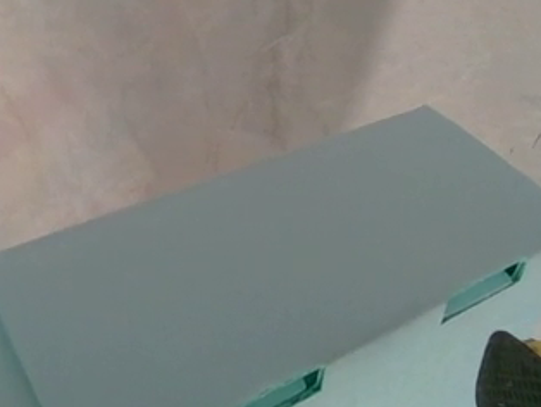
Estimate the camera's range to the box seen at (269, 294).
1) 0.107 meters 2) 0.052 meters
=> 1
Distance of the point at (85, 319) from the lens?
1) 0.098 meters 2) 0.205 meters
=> 1
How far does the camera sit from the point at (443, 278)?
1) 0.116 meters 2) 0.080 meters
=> 1
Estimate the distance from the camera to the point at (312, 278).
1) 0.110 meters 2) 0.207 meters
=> 1
